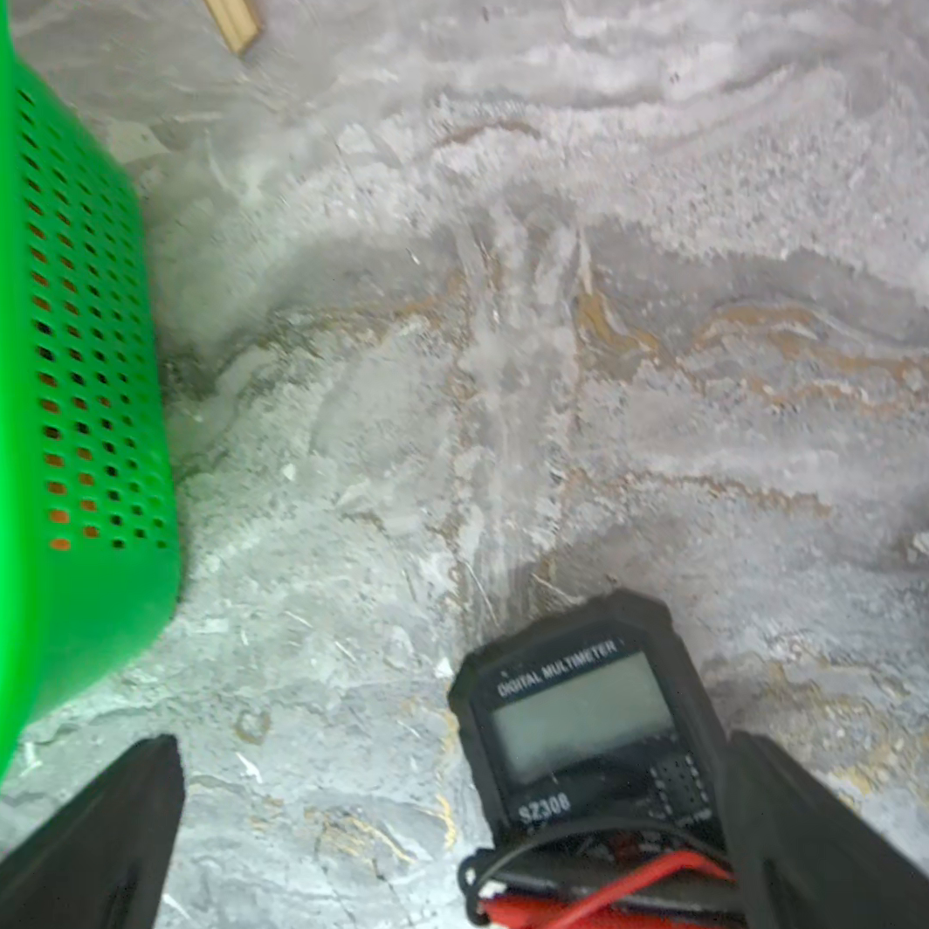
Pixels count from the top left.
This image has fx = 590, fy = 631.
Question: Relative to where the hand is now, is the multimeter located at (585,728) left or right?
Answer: Right.

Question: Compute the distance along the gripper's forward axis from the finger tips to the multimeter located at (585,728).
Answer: Approx. 43mm.

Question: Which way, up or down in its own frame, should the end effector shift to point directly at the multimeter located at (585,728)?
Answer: Down.

